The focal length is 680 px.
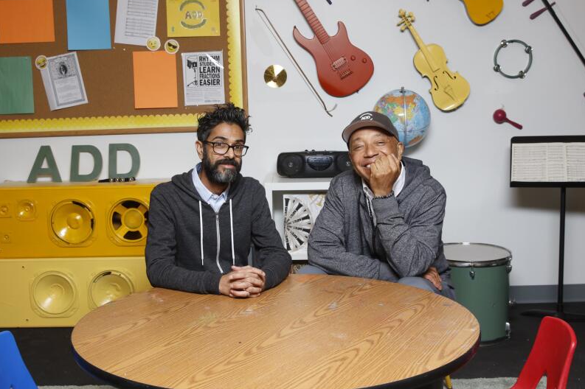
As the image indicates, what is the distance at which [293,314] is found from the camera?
1.88 meters

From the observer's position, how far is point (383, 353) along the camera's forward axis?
62.3 inches

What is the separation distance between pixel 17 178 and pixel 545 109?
3098 millimetres

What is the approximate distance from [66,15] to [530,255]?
9.97 feet

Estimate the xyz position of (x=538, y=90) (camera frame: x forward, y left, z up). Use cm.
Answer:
(391, -141, 60)

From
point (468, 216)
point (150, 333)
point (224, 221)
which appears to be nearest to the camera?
point (150, 333)

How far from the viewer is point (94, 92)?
387 cm

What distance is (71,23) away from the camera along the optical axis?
3806 mm

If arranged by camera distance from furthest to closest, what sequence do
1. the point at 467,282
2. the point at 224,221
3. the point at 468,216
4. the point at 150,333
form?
the point at 468,216, the point at 467,282, the point at 224,221, the point at 150,333

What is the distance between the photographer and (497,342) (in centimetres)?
346

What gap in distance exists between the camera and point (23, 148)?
391 cm

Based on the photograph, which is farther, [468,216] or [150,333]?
[468,216]

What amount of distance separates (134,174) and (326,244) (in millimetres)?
1705

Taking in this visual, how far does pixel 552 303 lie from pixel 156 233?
267 cm

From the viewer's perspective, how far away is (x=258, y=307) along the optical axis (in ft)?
6.43

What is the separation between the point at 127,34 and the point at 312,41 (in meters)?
1.05

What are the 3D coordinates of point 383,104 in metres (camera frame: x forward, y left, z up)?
(3.74, -0.50, 0.50)

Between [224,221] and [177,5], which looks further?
[177,5]

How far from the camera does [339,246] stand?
2625 mm

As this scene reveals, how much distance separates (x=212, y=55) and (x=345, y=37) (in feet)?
2.49

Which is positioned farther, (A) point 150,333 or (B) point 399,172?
(B) point 399,172

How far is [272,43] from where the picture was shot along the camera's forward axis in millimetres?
3841

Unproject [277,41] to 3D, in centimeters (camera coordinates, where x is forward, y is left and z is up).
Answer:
(384, 8, 87)
